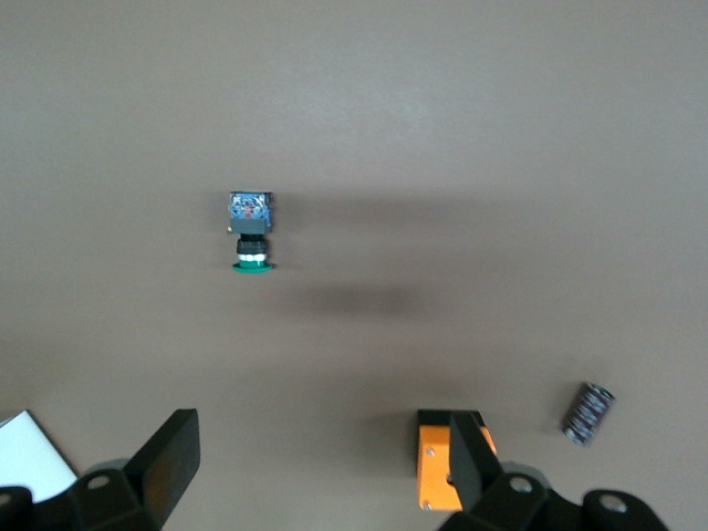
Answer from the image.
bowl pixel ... Not in view.
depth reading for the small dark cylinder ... 45.2 centimetres.
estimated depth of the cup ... Not in this picture.
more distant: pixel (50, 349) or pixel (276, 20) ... Pixel (50, 349).
